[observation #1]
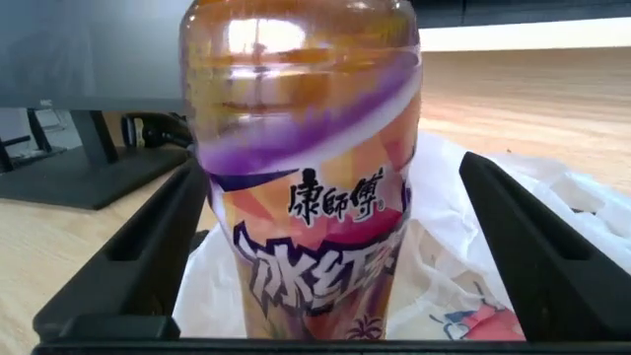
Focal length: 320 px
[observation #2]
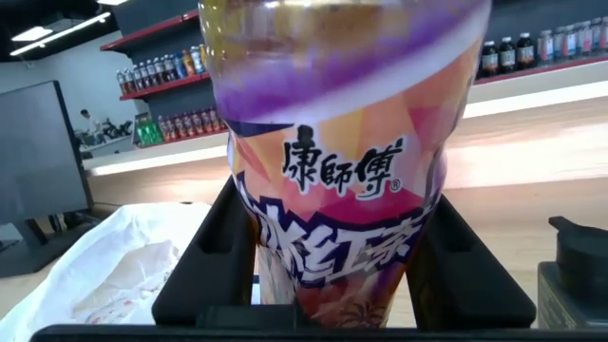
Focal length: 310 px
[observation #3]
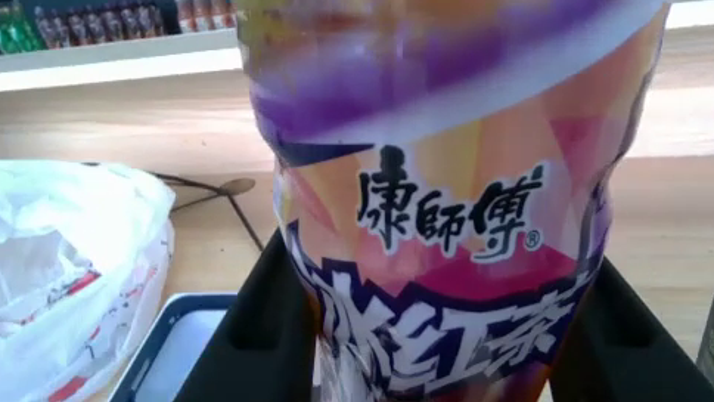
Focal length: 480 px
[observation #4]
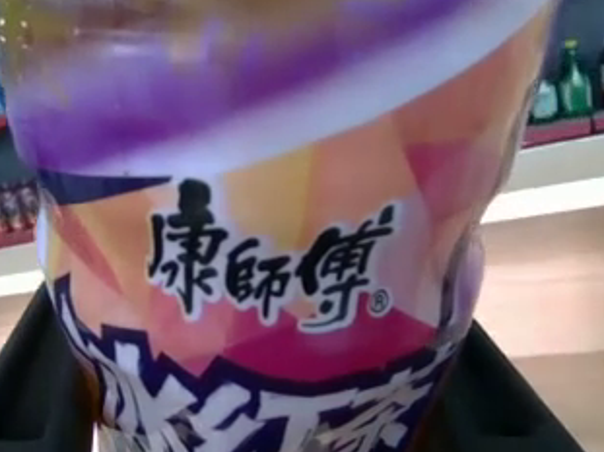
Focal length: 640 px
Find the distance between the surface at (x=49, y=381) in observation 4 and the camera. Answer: roughly 9 centimeters
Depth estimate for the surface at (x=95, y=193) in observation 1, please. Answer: roughly 41 centimeters
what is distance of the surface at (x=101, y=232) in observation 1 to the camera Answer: roughly 35 centimeters
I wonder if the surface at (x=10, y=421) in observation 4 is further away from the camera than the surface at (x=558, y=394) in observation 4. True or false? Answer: false
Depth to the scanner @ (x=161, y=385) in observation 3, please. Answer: roughly 26 centimeters
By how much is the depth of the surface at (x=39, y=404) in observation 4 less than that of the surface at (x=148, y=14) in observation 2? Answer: 204 centimeters
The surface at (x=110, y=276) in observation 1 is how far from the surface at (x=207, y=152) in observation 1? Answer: roughly 3 centimeters
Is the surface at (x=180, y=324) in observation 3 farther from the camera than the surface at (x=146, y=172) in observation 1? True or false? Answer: false
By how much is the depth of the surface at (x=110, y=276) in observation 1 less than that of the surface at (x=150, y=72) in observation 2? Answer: 213 centimeters
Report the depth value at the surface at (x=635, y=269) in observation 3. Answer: roughly 36 centimeters
